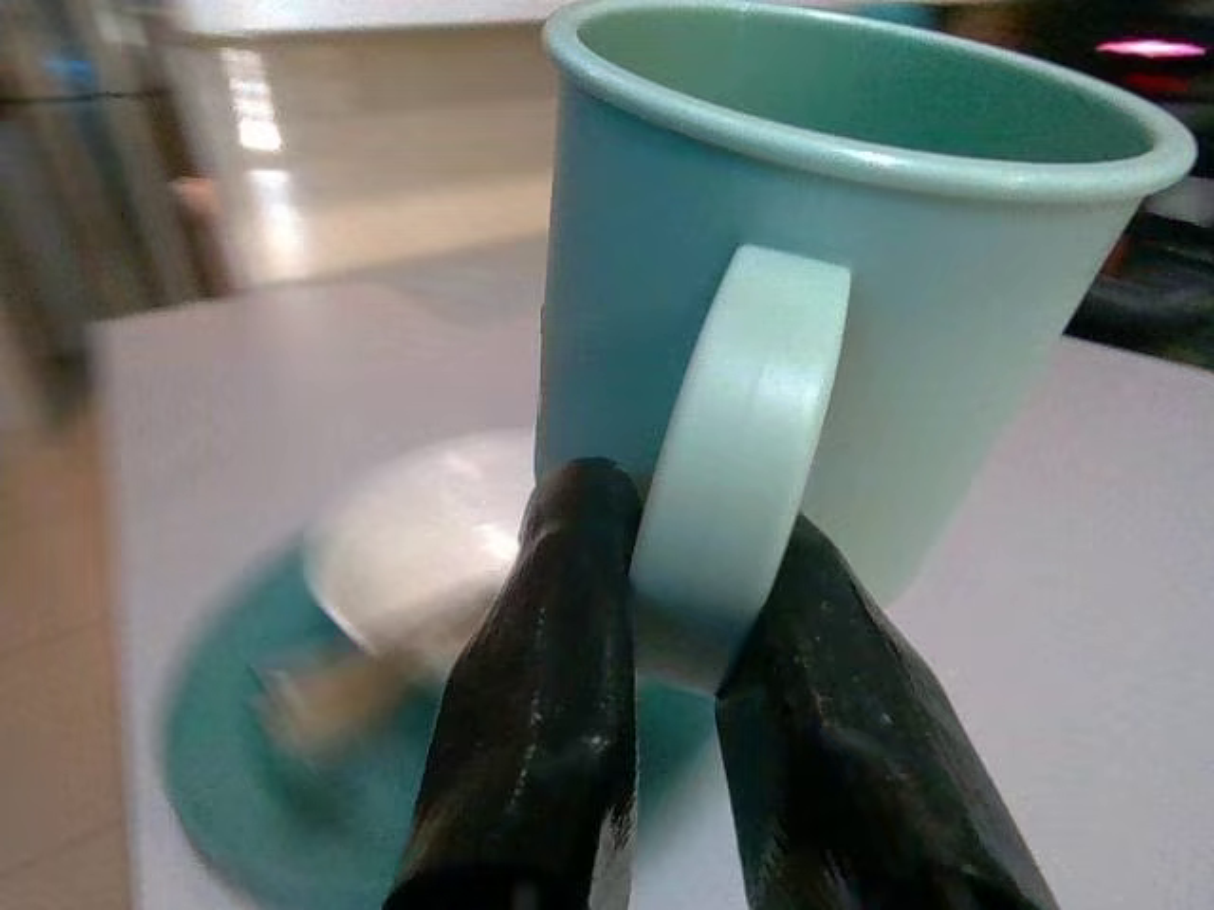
Input: Determine whether the pale handle at (835, 323) is narrower than 0.024m. Return a boolean.
Output: True
Input: From end to end, how long is the pale handle at (835, 323)? Roughly is fine.
Output: ~0.04m.
